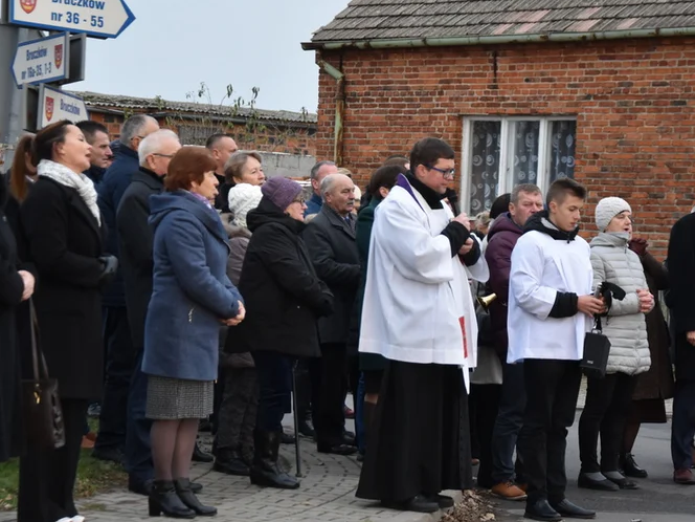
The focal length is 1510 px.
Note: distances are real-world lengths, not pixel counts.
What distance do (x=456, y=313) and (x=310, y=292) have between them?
1.05 meters

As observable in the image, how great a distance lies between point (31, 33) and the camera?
10.8 meters

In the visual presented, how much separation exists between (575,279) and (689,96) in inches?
392

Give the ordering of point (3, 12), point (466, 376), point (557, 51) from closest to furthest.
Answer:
1. point (466, 376)
2. point (3, 12)
3. point (557, 51)

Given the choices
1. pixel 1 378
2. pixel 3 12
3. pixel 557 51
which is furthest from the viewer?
pixel 557 51

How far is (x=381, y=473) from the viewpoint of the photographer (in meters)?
8.62

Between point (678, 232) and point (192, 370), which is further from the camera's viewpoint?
point (678, 232)

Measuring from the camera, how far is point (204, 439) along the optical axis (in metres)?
11.0

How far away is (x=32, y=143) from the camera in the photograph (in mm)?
7859

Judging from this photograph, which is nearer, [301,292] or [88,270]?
[88,270]

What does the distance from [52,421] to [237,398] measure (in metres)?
2.57

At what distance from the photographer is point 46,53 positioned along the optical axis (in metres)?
10.2

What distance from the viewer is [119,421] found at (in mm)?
9828

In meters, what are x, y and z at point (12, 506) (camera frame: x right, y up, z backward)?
(-1.83, -1.34, -8.31)

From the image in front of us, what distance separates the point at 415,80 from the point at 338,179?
32.7 feet

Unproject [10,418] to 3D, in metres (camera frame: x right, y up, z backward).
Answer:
(-1.57, -0.73, -7.10)

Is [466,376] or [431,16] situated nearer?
[466,376]

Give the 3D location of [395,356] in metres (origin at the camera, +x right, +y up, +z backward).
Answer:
(0.27, -0.54, -8.49)

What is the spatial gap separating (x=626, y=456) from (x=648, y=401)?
0.42 metres

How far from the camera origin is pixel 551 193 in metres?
8.86

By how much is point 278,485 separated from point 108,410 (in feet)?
4.42

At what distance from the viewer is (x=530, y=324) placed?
868cm

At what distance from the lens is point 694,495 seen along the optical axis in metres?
9.88
